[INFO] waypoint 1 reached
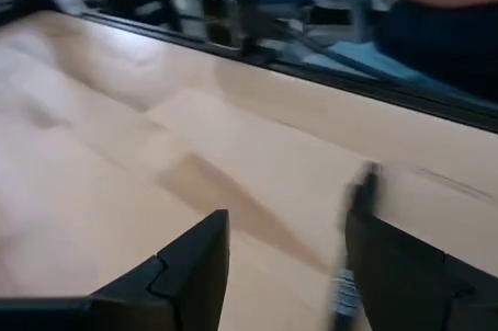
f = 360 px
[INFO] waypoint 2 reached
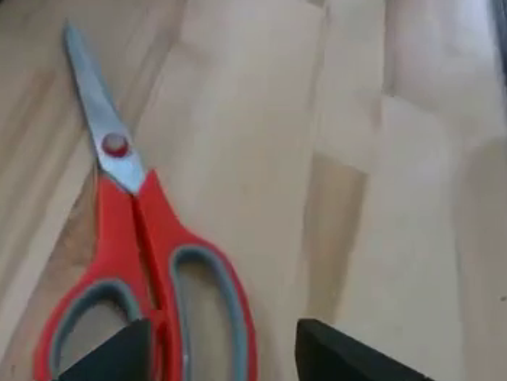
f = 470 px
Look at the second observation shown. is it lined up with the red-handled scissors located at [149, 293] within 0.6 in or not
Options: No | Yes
No
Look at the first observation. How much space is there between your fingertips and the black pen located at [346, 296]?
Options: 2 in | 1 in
2 in
